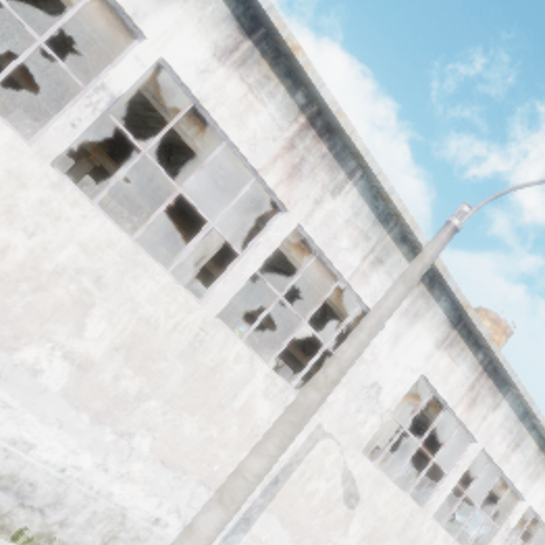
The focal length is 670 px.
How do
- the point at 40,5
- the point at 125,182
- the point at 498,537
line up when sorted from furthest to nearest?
the point at 125,182 → the point at 40,5 → the point at 498,537

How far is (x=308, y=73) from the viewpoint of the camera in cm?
1305

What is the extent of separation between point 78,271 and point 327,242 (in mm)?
5168

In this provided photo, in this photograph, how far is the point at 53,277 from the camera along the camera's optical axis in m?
12.0

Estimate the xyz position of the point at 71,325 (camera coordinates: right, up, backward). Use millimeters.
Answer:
(-3381, -1011, -12343)

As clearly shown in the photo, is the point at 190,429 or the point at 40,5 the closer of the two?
the point at 190,429

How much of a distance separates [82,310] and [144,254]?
1465mm

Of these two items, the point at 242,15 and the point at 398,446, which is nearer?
the point at 242,15

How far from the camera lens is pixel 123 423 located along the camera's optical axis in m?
13.2

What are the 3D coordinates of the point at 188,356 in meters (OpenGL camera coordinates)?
(-1.55, -1.75, -13.56)

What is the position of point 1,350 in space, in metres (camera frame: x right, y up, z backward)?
(-4.37, -1.38, -11.87)

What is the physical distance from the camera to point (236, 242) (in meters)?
30.8

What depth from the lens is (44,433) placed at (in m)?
12.5

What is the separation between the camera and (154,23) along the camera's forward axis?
39.3ft

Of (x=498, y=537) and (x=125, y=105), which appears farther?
(x=125, y=105)

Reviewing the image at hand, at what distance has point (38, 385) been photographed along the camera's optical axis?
12283 millimetres

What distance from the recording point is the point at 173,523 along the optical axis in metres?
14.2

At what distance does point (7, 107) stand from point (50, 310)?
80.6ft

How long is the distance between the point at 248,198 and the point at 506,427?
10.5 meters

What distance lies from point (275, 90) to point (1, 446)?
8123 mm

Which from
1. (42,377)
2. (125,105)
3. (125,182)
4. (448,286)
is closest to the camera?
(42,377)

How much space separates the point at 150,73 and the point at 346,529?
11.9 metres

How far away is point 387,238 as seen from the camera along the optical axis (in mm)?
15414
